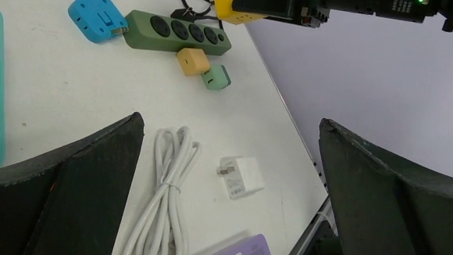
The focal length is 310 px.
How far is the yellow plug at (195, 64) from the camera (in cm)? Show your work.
Real size: about 4.7 cm
Endpoints: (187, 48), (200, 74)
Apparent size = sqrt((200 - 187)^2 + (74 - 48)^2) = 29 px
Depth = focal length * real size / apparent size = 310 * 4.7 / 29 = 50.2 cm
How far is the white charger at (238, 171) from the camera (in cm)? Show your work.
Real size: about 5.6 cm
Endpoints: (234, 157), (246, 195)
Apparent size = sqrt((246 - 234)^2 + (195 - 157)^2) = 40 px
Depth = focal length * real size / apparent size = 310 * 5.6 / 40 = 43.4 cm
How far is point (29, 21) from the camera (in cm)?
31.8
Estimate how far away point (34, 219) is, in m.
0.07
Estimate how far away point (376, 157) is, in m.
0.09
